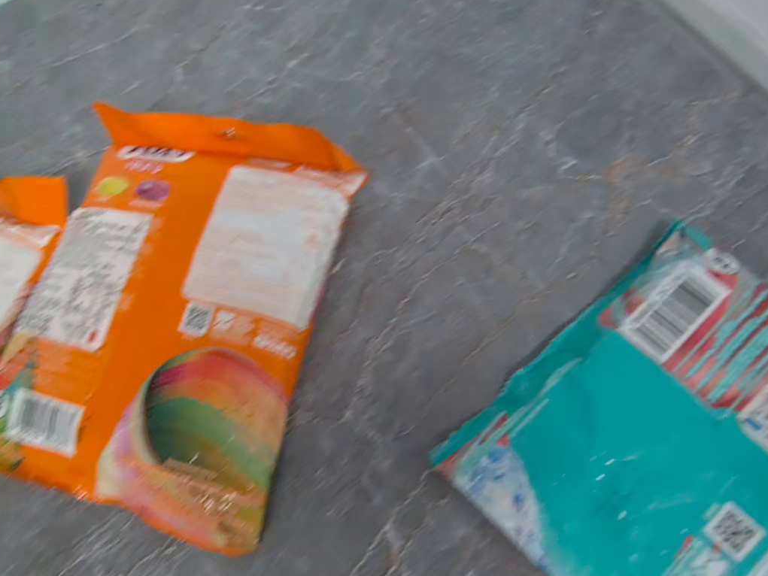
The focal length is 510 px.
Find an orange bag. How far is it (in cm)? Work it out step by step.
Location: (135, 410)
Edges: (105, 501), (246, 122)
Apparent span = √((246 − 105)² + (501 − 122)²) = 404 px
True span ≈ 16.3 cm
Distance = focal length × true span / apparent span = 510 × 16.3 / 404 = 20.6 cm
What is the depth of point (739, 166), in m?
0.220
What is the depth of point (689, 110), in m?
0.233
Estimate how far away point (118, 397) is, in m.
0.202
